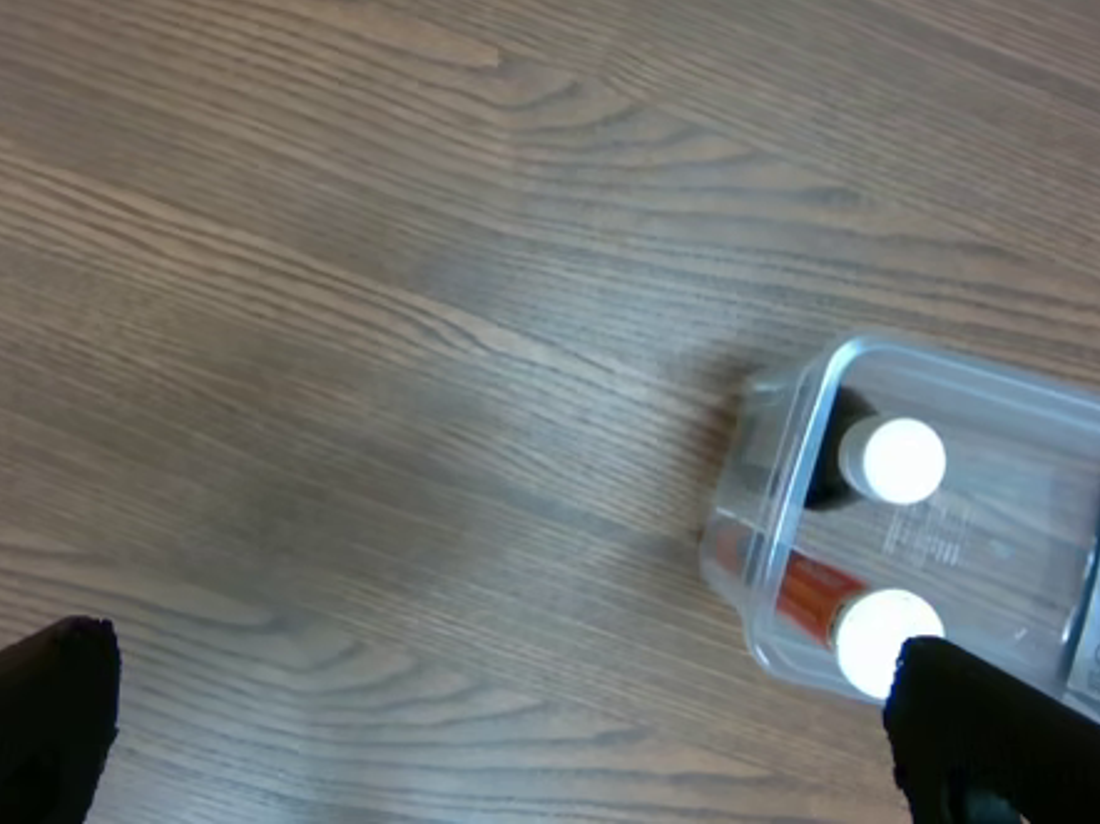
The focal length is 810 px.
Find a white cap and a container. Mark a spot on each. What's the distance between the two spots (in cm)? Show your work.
White cap: pixel (887, 616), depth ≈ 26.7 cm
Container: pixel (986, 548), depth ≈ 40.2 cm
Difference in the image plane ≈ 11.5 cm
Depth difference = 40.2 − 26.7 = 13.5 cm
Distance = √(difference in the image plane² + depth difference²) = √(11.5² + 13.5²) = 17.7 cm
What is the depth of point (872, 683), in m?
0.260
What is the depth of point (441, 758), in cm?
37.9
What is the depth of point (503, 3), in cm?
38.0
